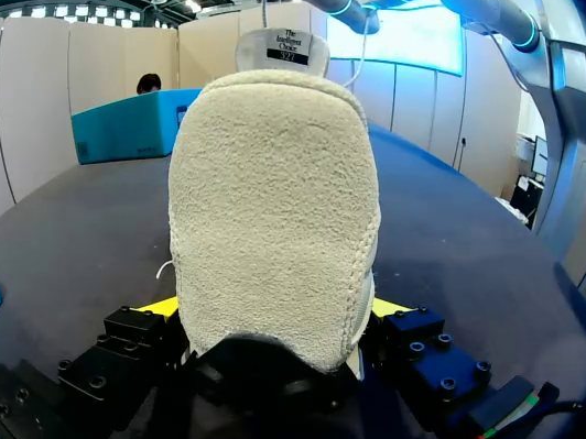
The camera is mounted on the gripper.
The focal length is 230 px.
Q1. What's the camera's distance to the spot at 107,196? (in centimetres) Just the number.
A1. 25.8

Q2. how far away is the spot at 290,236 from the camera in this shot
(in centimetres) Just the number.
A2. 6.1

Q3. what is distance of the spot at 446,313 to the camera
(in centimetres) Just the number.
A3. 12.8

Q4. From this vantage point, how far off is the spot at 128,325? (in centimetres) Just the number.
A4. 5.9

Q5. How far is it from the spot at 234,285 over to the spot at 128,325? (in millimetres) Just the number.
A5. 43

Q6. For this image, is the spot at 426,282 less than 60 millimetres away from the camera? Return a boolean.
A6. false

